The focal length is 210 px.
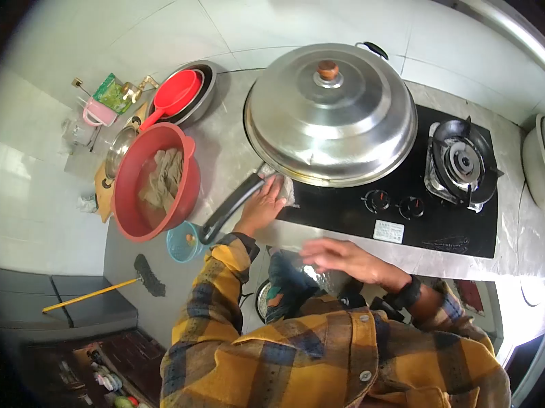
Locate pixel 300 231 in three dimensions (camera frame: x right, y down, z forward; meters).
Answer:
(0.069, 0.069, 0.517)

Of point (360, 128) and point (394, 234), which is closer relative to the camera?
point (360, 128)

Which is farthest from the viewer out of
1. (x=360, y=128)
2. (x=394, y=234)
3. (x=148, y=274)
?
(x=148, y=274)

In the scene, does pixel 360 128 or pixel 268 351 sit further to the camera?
pixel 360 128

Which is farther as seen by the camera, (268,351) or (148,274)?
(148,274)

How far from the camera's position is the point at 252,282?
1400 millimetres

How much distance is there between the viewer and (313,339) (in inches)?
7.14

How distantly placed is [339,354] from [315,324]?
0.048 metres

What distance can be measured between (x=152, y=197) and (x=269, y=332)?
0.652 metres

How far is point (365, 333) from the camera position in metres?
0.191

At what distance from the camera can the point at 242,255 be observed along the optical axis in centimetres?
37.7

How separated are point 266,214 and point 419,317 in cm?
39.0

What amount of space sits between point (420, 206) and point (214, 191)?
22.94 inches

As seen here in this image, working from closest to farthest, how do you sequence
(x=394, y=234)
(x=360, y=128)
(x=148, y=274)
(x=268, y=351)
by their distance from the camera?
(x=268, y=351) < (x=360, y=128) < (x=394, y=234) < (x=148, y=274)

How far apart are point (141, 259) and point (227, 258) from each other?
1.913 meters

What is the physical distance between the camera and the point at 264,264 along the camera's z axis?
1.413m

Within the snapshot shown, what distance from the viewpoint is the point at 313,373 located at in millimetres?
149

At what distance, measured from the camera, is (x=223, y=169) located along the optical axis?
0.626 meters

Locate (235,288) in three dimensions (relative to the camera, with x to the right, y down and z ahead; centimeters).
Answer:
(-6.8, 15.3, 35.0)

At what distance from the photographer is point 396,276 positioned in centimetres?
27.4

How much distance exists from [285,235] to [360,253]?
0.822 feet

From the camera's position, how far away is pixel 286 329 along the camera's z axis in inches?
7.54

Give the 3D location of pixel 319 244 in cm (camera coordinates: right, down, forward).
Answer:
(8.4, 7.3, 36.4)
